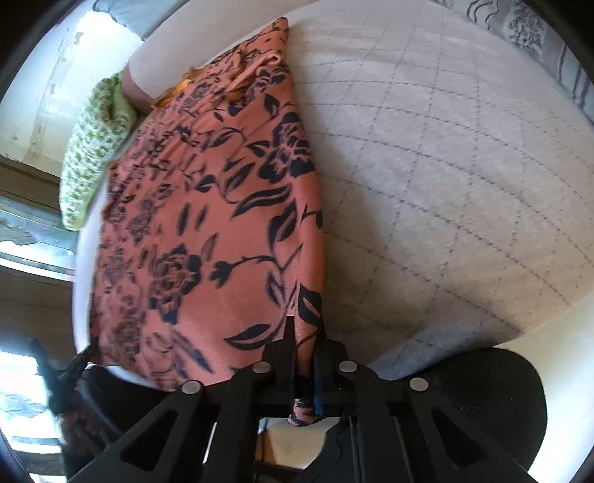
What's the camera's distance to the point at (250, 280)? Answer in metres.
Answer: 0.148 metres
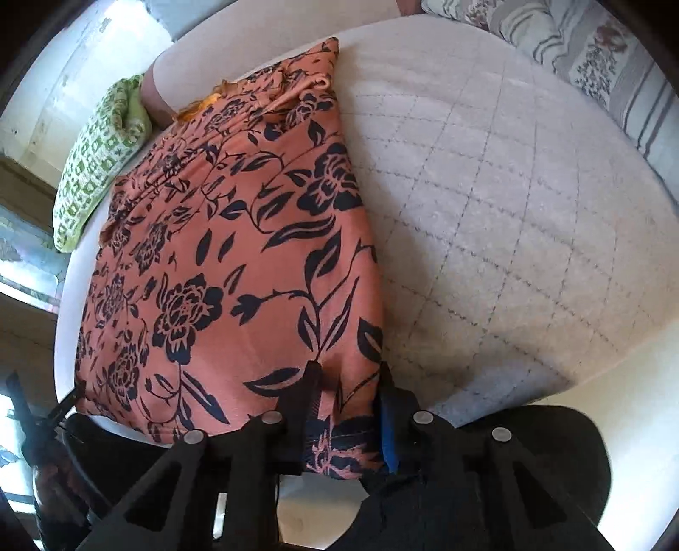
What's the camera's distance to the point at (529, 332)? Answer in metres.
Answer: 0.104 metres
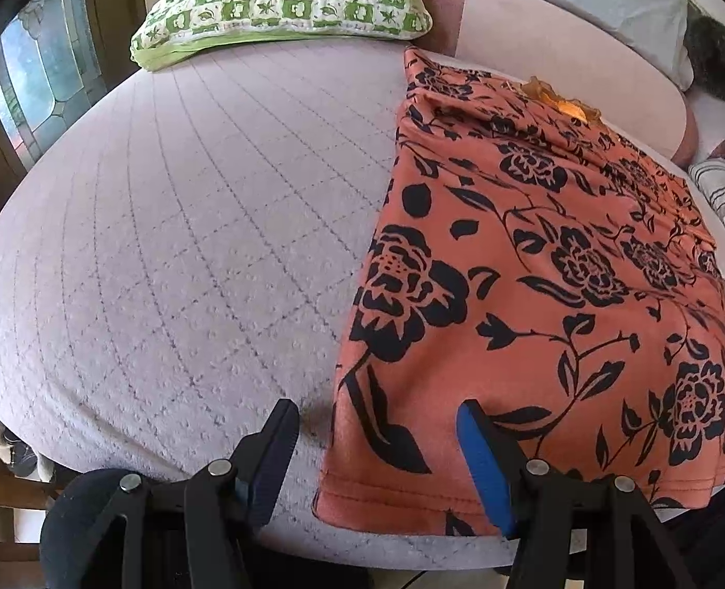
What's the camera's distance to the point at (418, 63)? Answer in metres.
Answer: 0.294 metres
